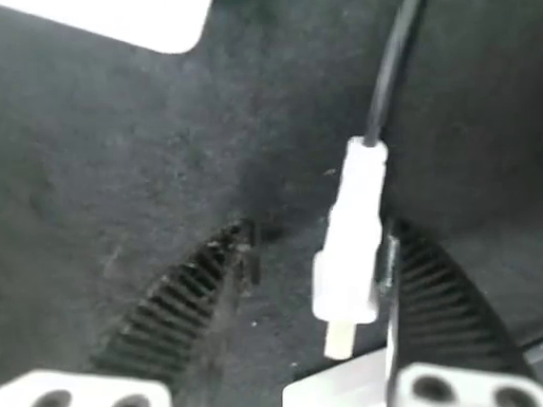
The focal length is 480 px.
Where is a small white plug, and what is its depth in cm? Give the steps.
Position in the image: (344, 288)
Opposite edges: (324, 247), (378, 250)
Apparent size = √((378 - 324)² + (250 - 247)²) = 54 px
Physical size ≈ 1.2 cm
Distance from the camera = focal length × physical size / apparent size = 480 × 1.2 / 54 = 10.7 cm
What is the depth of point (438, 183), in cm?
11.2
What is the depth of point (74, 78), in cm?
10.0
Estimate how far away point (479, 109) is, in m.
0.10
